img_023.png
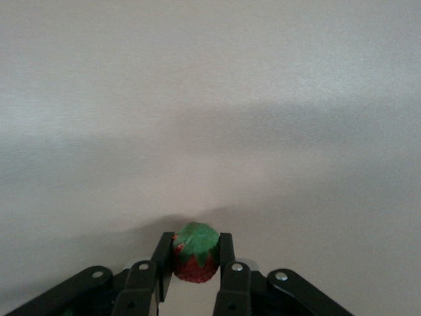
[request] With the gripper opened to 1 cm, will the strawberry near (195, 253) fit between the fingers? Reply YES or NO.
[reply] NO
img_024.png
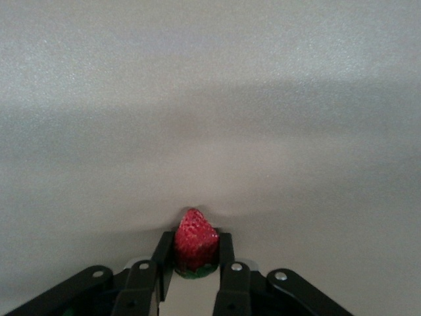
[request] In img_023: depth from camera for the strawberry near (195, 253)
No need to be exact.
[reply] 14 cm
